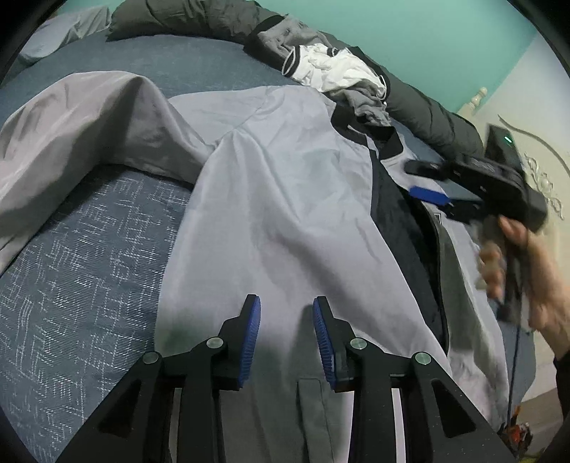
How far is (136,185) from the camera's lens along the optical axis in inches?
5.38

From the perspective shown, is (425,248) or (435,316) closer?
(435,316)

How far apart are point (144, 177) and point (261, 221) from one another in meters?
0.103

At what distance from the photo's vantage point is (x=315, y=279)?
0.466ft

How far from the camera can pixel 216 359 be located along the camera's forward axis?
0.236ft

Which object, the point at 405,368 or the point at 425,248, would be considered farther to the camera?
the point at 425,248

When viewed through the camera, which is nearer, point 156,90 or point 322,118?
point 156,90

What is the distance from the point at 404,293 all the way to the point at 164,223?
173 millimetres

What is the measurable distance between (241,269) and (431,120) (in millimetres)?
1043

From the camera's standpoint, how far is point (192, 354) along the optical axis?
72 mm

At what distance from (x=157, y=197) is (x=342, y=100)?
0.483m

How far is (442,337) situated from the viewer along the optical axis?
194 millimetres

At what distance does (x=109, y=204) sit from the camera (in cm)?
12.0

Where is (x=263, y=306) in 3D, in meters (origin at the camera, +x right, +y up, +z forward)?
(-0.013, -0.037, 0.127)

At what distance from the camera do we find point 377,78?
0.449 meters

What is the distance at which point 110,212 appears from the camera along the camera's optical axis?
119mm

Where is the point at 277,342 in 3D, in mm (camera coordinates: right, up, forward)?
(-5, -58, 120)
